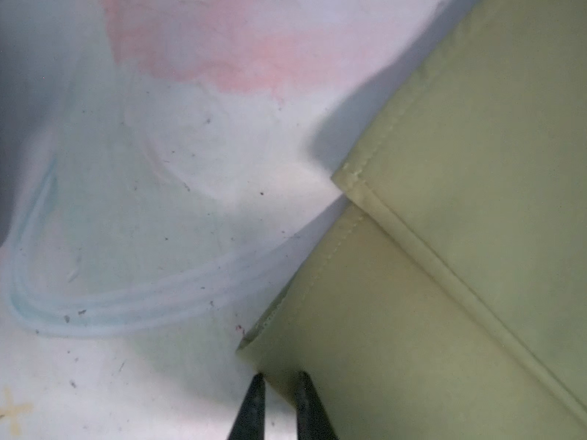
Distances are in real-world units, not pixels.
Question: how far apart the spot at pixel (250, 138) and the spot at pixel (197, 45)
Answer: about 4 centimeters

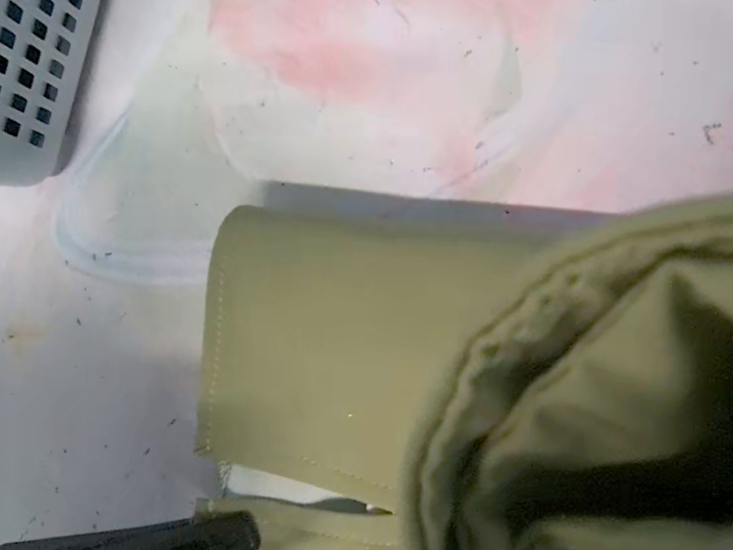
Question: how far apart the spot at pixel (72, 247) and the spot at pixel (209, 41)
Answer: about 11 centimeters

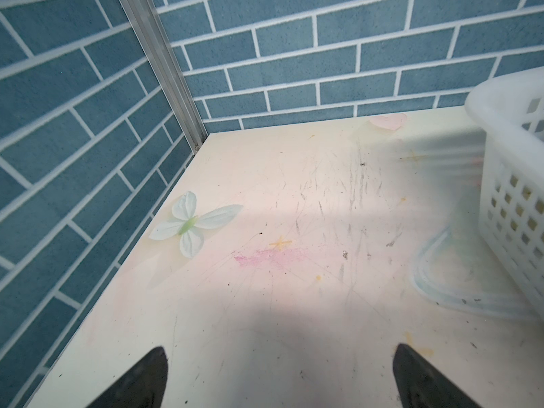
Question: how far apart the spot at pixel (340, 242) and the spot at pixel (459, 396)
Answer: about 16 centimeters

